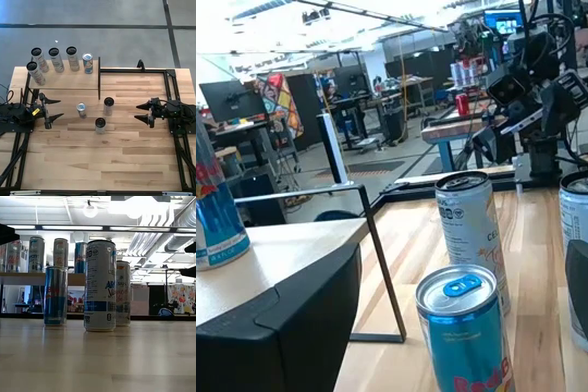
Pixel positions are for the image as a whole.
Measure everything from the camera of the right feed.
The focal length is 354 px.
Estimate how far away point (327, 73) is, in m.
5.052
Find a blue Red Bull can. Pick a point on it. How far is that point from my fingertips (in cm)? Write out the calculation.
Where the fingertips would meet: at (463, 260), depth ≈ 11.0 cm
Blue Red Bull can: at (462, 328), depth ≈ 20.3 cm
Forward = object depth − fingertip depth = 20.3 − 11.0 = 9.3 cm
Right of the fingertips ≈ 0.8 cm
Down from the fingertips ≈ 5.5 cm
Distance = √(forward² + right² + down²) = √(9.3² + 0.8² + 5.5²) = 10.8 cm
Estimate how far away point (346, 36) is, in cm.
500.3
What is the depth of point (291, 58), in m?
5.012
